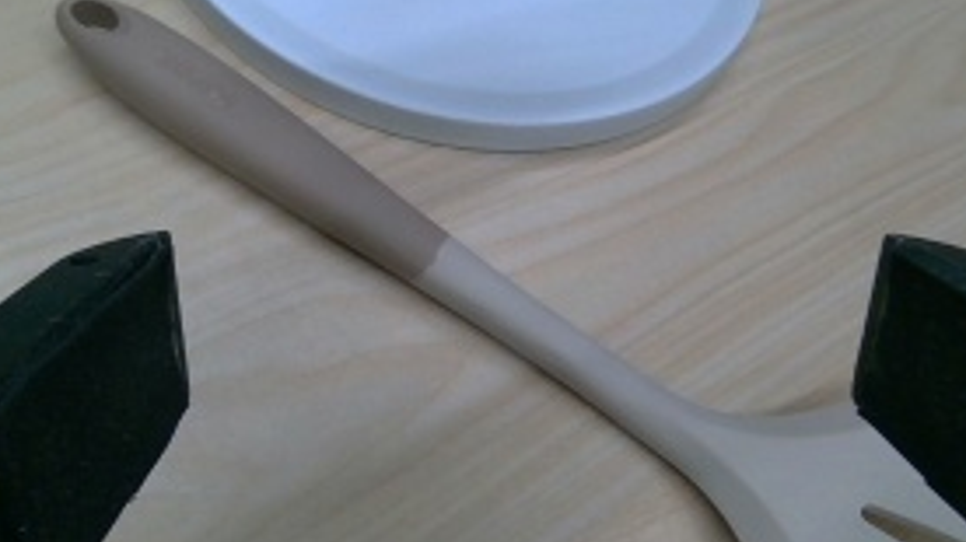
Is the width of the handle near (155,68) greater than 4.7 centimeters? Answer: no
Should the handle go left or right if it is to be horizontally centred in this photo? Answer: right
